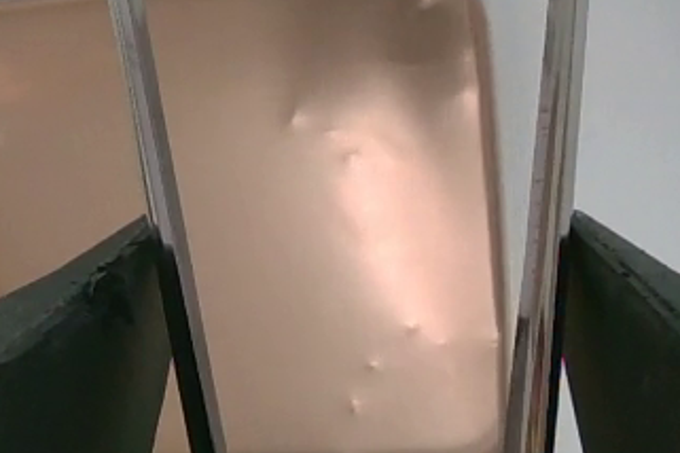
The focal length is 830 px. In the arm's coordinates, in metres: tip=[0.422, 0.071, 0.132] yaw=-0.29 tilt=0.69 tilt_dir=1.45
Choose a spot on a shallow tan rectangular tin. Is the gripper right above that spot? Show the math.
Shallow tan rectangular tin: at (331, 106)
Where the gripper would land: (419, 113)
Gap right in the image ≈ -0.027 m
Gap up in the image ≈ 0.001 m
Image right, in the arm's axes = (cos(yaw), sin(yaw)) = (cos(-0.29), sin(-0.29)) = (0.958, -0.286)
Image up, in the arm's axes = (-sin(yaw), cos(yaw)) = (0.286, 0.958)
Move = gap right · image right + gap up · image up = -0.027 · (0.958, -0.286) + 0.001 · (0.286, 0.958) = (-0.026, 0.009) m
New position = tip + move = (0.422, 0.071) + (-0.026, 0.009) = (0.396, 0.080) m
Length of the move = √((-0.026)² + 0.009²) = 0.028 m
Lined up (within 0.02 m)? 0.028 ≥ 0.02, so no
